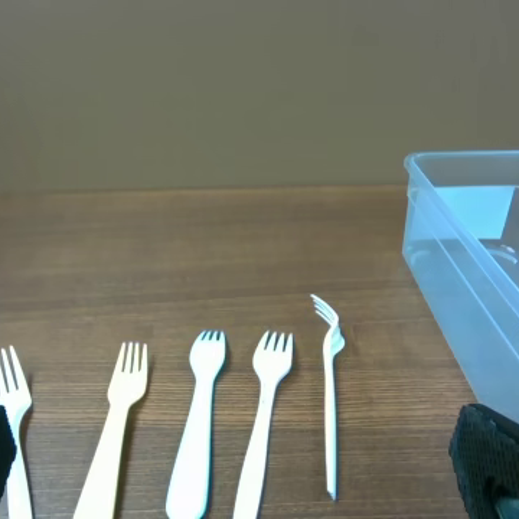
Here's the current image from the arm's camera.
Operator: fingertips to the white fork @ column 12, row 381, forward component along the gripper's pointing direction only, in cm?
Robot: 19.5
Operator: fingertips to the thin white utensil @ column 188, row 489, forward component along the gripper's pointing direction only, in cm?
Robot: 10.7
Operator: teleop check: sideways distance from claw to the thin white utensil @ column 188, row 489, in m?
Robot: 0.026 to the left
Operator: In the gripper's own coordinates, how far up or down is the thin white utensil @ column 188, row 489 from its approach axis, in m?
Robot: 0.157 down
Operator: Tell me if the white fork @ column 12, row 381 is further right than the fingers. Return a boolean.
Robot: False
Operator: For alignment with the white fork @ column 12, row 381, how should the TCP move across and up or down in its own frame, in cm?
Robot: 16.2 to the left, 15.6 down
